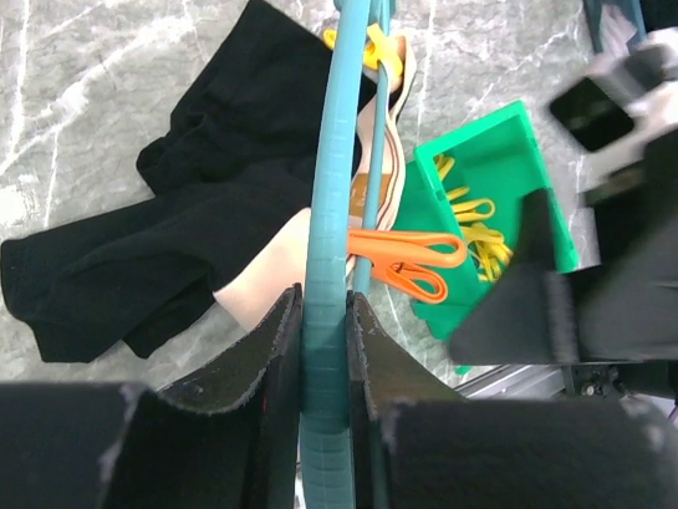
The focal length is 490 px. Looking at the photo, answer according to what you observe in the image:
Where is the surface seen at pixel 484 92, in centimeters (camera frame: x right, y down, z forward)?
(14.2, -15.8, 46.8)

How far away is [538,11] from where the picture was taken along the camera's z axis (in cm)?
52.2

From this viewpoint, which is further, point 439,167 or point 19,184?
point 439,167

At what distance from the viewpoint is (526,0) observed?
1.682 ft

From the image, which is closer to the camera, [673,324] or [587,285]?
[673,324]

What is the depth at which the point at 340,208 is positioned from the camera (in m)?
0.134

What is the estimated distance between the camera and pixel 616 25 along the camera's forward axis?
54.6cm

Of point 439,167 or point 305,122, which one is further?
point 439,167

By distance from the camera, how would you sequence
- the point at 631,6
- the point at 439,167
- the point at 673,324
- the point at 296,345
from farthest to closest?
the point at 631,6 → the point at 439,167 → the point at 673,324 → the point at 296,345

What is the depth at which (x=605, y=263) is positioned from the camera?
247 mm

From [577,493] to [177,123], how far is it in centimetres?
32.3

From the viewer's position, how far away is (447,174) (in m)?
0.421

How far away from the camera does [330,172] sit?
137 millimetres

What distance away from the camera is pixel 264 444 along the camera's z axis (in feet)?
0.236

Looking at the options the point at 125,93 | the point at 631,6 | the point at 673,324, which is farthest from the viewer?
the point at 631,6

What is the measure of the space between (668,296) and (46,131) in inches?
12.39

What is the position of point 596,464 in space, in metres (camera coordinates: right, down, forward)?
(0.017, 0.014, 0.031)

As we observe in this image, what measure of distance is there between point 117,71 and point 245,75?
83mm

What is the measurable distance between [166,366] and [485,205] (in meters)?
0.286

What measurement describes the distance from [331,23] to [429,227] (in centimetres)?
18.5

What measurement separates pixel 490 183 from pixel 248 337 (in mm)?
350

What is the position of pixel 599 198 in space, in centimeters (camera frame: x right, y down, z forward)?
(13.9, -3.0, 25.5)

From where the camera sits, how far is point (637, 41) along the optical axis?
0.540 meters
